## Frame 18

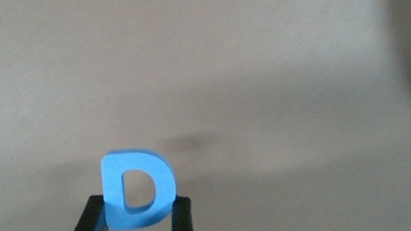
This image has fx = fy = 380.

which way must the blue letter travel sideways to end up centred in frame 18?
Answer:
right
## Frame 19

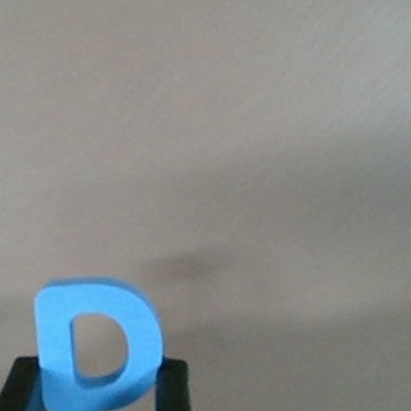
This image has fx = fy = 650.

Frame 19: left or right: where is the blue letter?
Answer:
left
